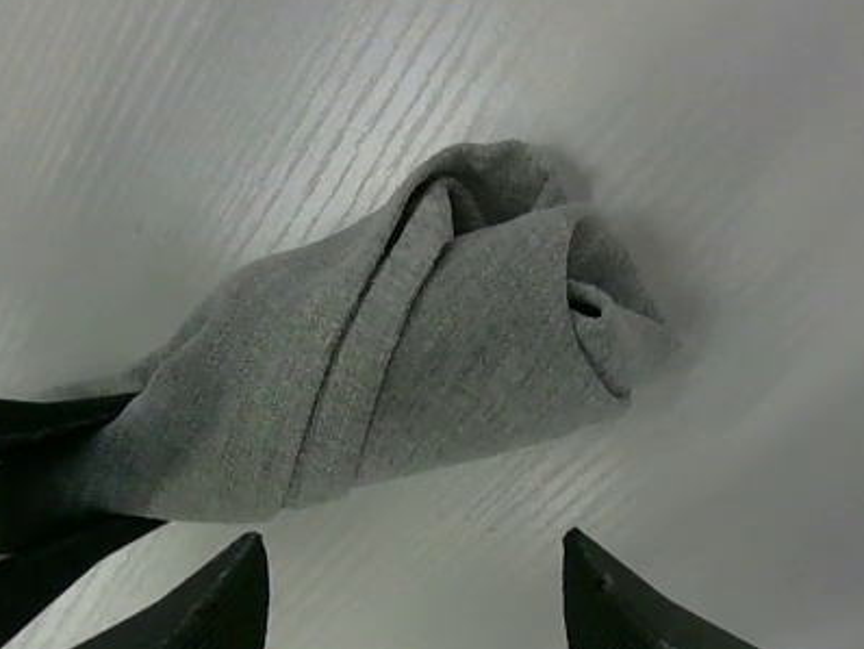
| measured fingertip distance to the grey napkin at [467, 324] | 3.9 cm |
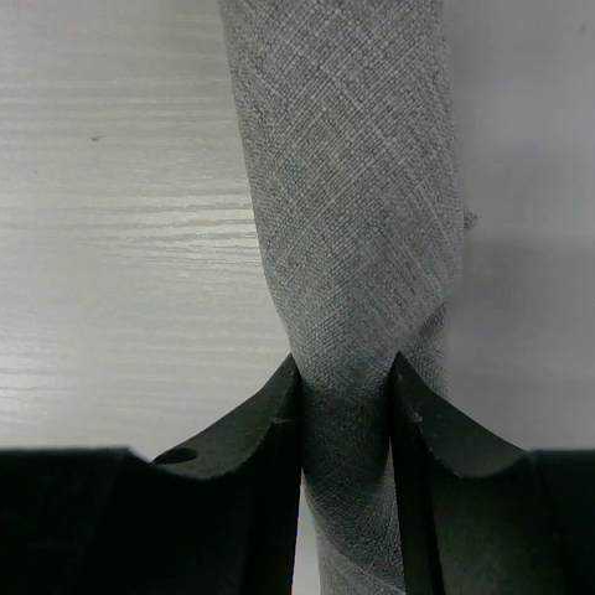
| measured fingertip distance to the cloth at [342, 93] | 8.1 cm |
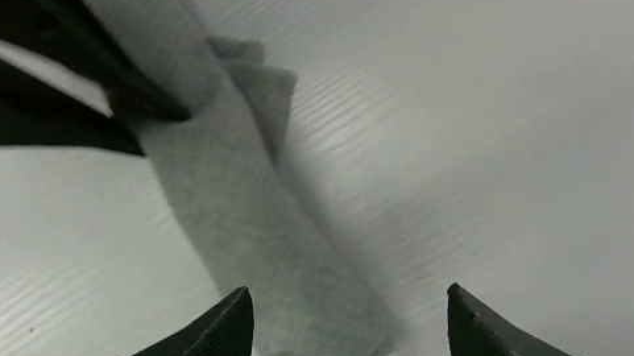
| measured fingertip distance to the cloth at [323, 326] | 6.9 cm |
